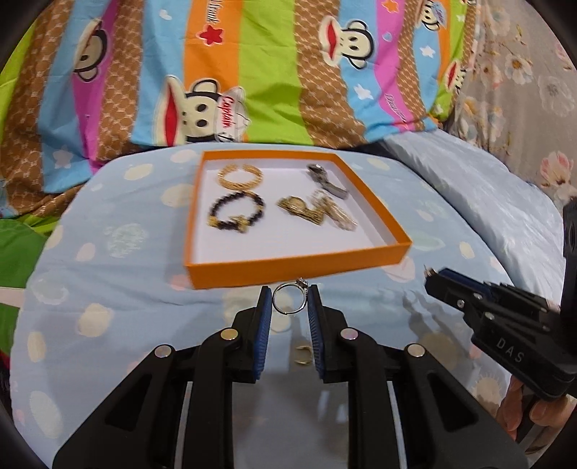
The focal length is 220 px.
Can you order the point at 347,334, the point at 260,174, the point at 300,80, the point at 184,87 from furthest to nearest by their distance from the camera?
the point at 300,80 → the point at 184,87 → the point at 260,174 → the point at 347,334

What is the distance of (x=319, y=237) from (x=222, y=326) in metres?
0.13

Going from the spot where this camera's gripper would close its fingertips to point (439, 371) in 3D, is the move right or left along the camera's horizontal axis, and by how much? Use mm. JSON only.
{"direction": "right", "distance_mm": 48}

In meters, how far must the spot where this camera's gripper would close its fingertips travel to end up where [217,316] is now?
0.06

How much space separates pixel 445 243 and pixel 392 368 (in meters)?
0.28

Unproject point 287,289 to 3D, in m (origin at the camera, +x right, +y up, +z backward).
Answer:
(0.000, -0.046, -0.179)

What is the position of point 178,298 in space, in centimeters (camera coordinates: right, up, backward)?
(-8.8, -5.1, -15.7)

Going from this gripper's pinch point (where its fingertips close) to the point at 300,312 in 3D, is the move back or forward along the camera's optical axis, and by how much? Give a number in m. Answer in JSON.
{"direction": "forward", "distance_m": 0.035}

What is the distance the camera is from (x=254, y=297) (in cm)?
17.0

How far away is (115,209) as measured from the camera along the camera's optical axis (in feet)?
0.72

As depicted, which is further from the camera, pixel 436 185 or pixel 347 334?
pixel 436 185

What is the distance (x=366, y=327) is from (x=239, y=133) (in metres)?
0.43

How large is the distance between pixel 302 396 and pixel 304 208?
7.62 inches

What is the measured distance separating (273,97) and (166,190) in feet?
1.14

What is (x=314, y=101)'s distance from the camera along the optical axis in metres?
0.47

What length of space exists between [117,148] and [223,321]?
46.2 centimetres

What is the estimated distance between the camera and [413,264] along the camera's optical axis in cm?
21.9

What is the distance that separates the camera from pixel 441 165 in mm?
411

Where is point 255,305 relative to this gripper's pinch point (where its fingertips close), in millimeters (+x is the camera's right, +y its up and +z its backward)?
(-25, -20, -34)

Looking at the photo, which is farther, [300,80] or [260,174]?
[300,80]

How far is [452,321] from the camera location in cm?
16.6

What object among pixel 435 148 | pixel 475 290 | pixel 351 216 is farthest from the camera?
pixel 435 148

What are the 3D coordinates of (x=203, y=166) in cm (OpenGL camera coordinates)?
(-11.6, 9.3, -28.0)

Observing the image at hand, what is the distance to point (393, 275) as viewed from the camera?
0.20 m

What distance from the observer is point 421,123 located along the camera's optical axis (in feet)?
2.01

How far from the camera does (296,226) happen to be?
239 millimetres

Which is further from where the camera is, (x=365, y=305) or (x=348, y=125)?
(x=348, y=125)
